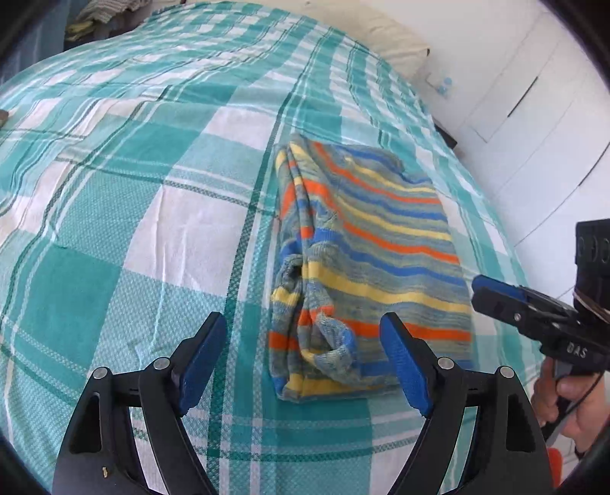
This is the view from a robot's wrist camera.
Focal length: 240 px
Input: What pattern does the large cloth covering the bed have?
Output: It has a checked pattern in teal and white.
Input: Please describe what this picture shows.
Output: The picture shows a folded striped textile lying on a covered bed, with dark gripper jaws in the foreground and a hand near another gripper-like device at the right.
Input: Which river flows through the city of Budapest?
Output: The Danube
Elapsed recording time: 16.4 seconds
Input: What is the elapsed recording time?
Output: 16.4 seconds
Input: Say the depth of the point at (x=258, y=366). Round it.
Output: about 12 cm
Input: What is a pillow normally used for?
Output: A pillow is normally used to support the head while resting or sleeping.
